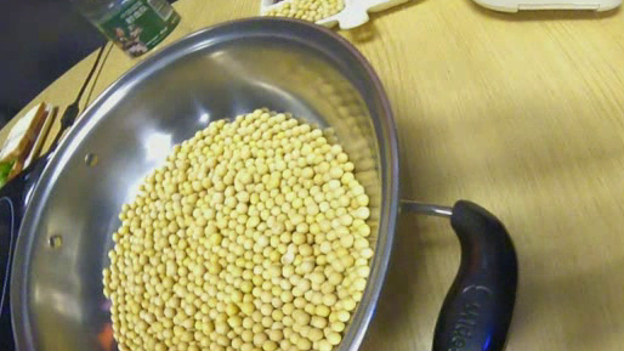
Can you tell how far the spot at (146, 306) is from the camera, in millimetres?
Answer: Estimated at 211 mm.
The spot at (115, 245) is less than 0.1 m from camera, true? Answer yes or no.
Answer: No
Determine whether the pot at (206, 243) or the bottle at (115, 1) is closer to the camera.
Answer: Going with the pot.
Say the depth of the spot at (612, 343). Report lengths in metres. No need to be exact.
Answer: Maybe 0.11 m.
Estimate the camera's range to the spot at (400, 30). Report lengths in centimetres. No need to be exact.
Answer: Roughly 27 cm.
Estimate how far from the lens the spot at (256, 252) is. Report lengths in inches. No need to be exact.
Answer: Maybe 8 in.
